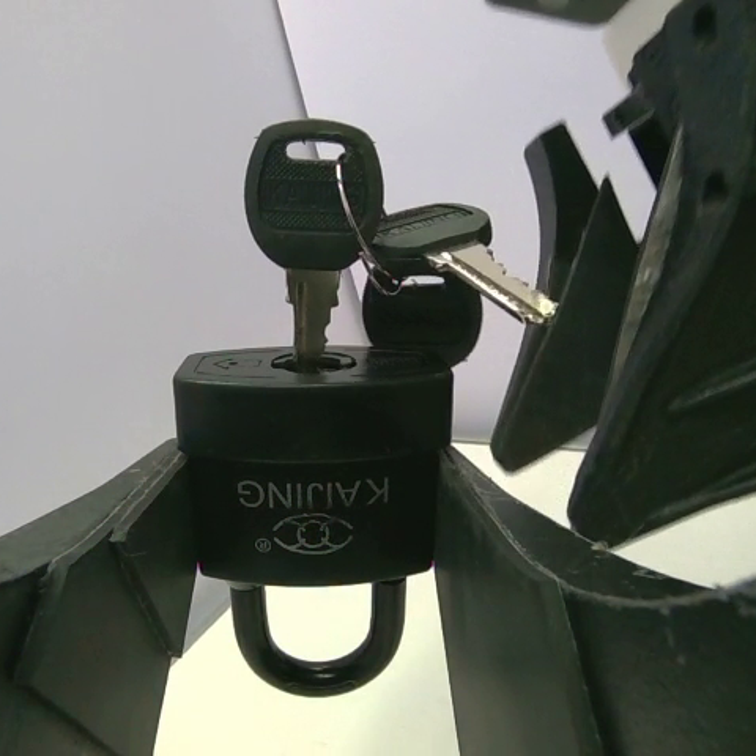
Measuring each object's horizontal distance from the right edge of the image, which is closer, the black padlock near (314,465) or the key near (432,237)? the key
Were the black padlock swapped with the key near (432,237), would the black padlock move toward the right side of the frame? yes
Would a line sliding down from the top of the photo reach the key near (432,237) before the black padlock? yes
